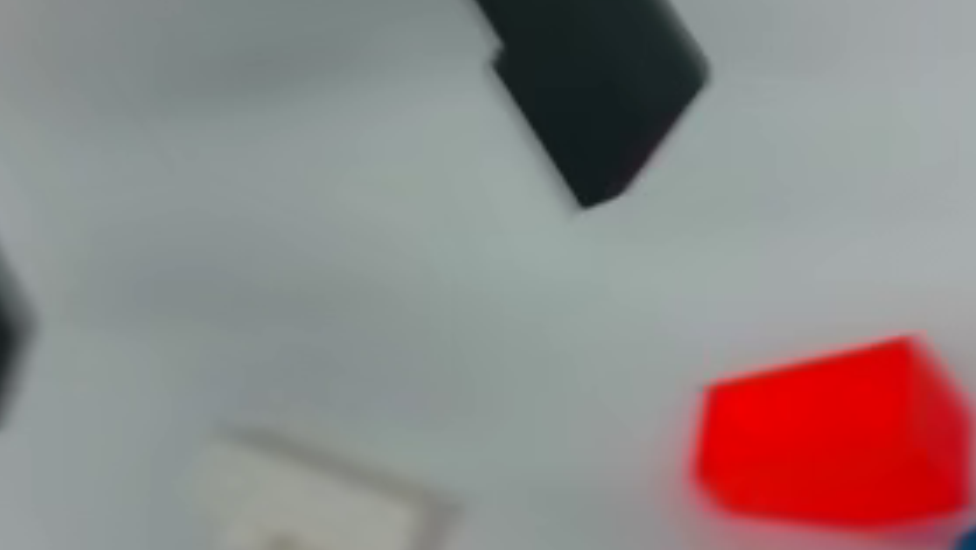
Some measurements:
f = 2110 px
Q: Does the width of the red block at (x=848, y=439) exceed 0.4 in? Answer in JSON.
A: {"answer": true}
